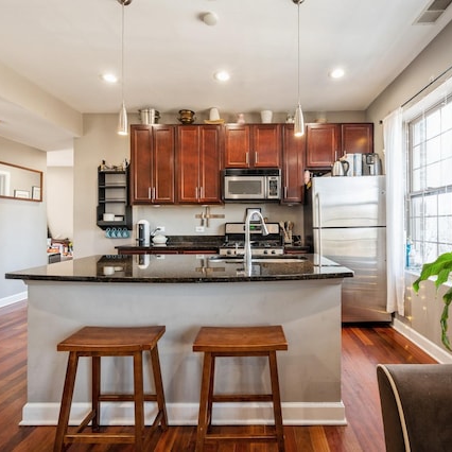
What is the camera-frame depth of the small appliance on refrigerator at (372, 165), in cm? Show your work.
Opposite edges: (372, 153), (372, 175)
Real span across the line of sight ≈ 25.9 cm
Span in pixels = 175 - 153 = 22 px
Focal length ≈ 310 px
Distance = focal length * real span / span in pixels = 310 * 25.9 / 22 = 365.0 cm
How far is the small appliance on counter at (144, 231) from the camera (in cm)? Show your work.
Opposite edges: (143, 219), (143, 246)
Real span across the line of sight ≈ 37.0 cm
Span in pixels = 246 - 219 = 27 px
Distance = focal length * real span / span in pixels = 310 * 37.0 / 27 = 424.8 cm
